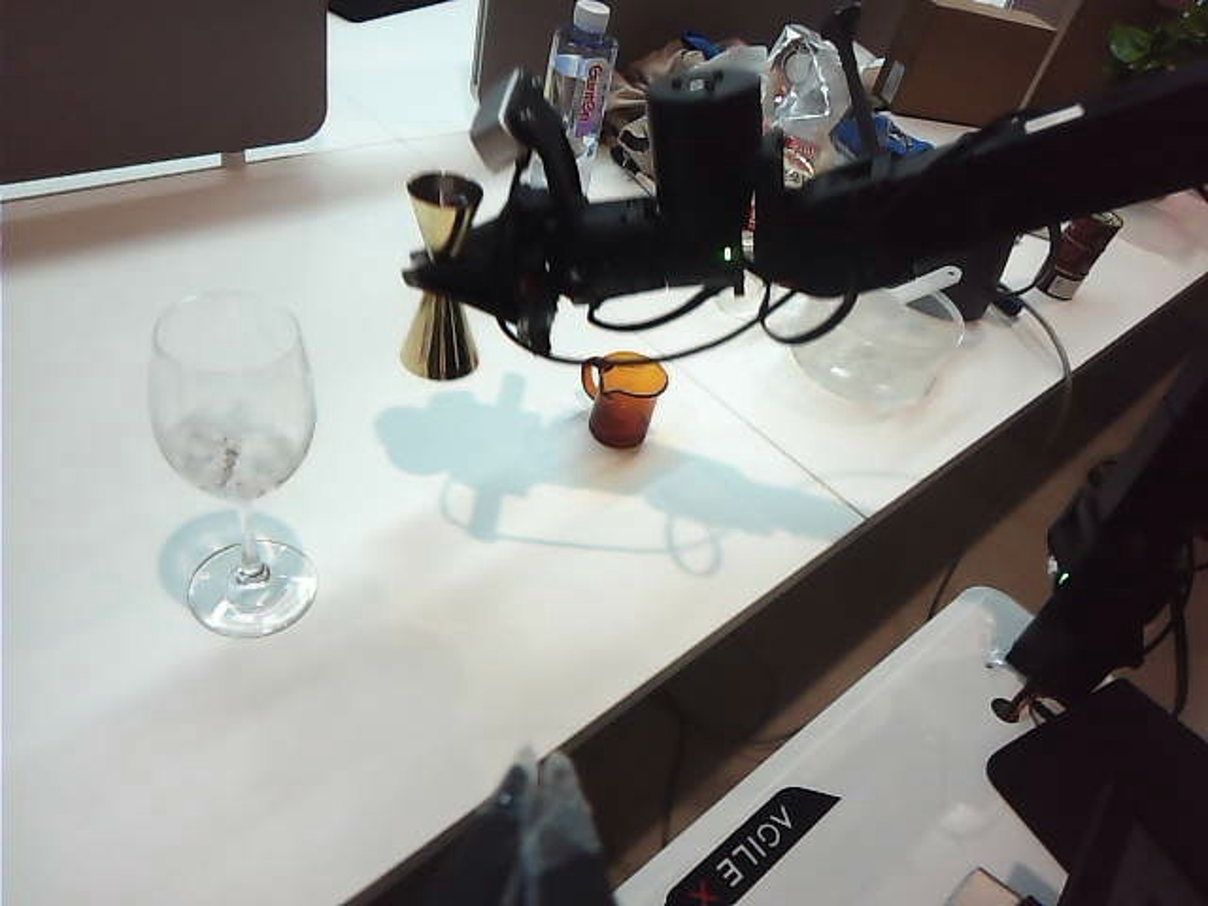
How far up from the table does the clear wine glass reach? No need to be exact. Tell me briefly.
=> Its top is 20 cm up.
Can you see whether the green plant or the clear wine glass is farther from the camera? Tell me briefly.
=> The green plant, it's more distant.
